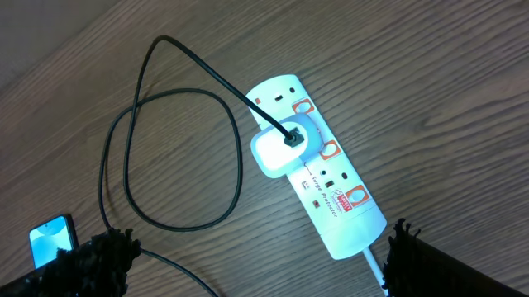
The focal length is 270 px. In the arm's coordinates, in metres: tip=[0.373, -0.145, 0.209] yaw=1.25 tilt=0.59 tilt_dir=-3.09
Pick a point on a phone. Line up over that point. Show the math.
Phone: at (52, 236)
Where the gripper would land: (307, 201)
Offset right in the picture ≈ -0.367 m
Offset up in the picture ≈ -0.061 m
Picture right, in the arm's axes = (cos(yaw), sin(yaw)) = (cos(1.25), sin(1.25)) = (0.315, 0.949)
Picture up, in the arm's axes = (-sin(yaw), cos(yaw)) = (-0.949, 0.315)
Move = offset right * picture right + offset up * picture up = -0.367 * (0.315, 0.949) + (-0.061) * (-0.949, 0.315) = (-0.058, -0.367) m
Goal = tip + move = (0.373, -0.145) + (-0.058, -0.367) = (0.315, -0.512) m
Length of the move = sqrt((-0.058)^2 + (-0.367)^2) = 0.372 m
Lined up already (within 0.02 m)? 0.372 >= 0.02, so no
